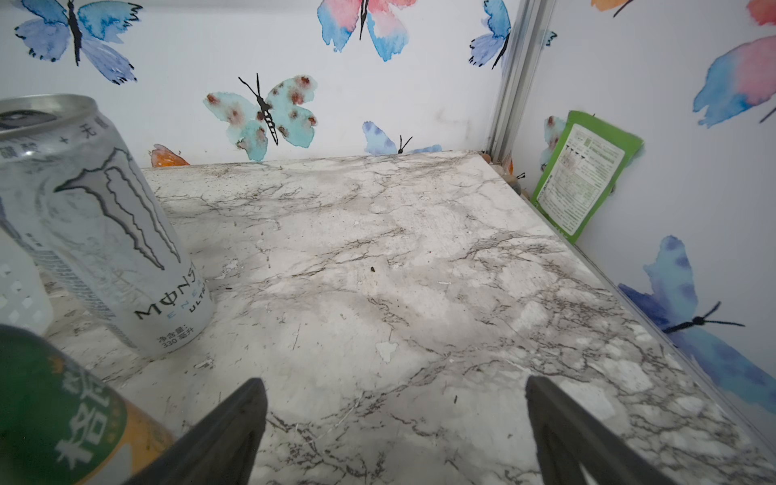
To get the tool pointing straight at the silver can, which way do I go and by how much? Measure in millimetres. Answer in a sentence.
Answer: Slide 144 mm left and 42 mm up.
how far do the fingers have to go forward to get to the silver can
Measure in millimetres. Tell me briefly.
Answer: Still 54 mm.
